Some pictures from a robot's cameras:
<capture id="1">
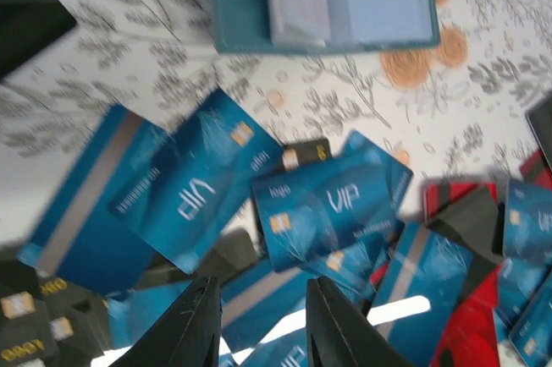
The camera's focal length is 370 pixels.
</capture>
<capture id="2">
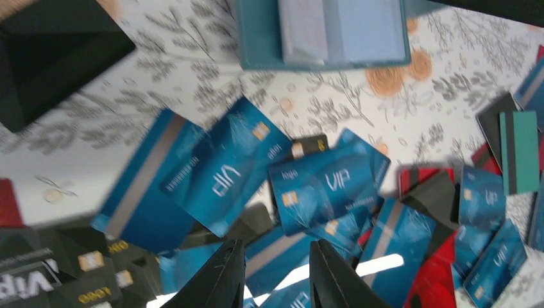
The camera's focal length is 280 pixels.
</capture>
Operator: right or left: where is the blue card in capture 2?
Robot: Right
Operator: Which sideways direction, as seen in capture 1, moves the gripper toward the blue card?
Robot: Right
